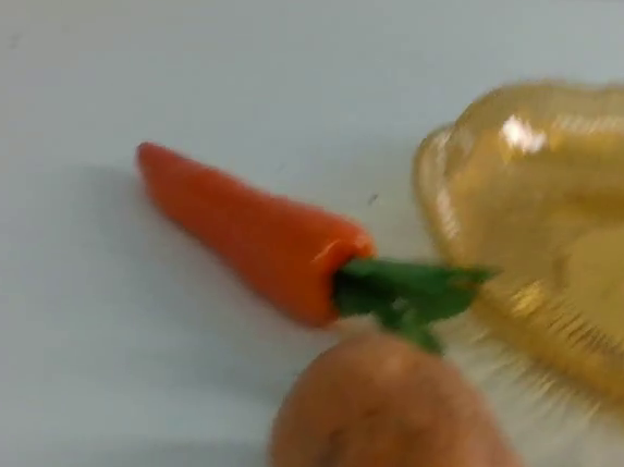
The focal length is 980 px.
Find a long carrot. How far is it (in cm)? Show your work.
Pixel: (301, 252)
Edge pixels: (278, 308), (316, 207)
Size in the image = sqrt((316 - 278)**2 + (308 - 207)**2) = 108 px
Real size ~ 4.0 cm
Distance from the camera = focal length * real size / size in the image = 980 * 4.0 / 108 = 36.3 cm
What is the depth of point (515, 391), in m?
0.352
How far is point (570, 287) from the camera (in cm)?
40.0
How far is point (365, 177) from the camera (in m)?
0.459
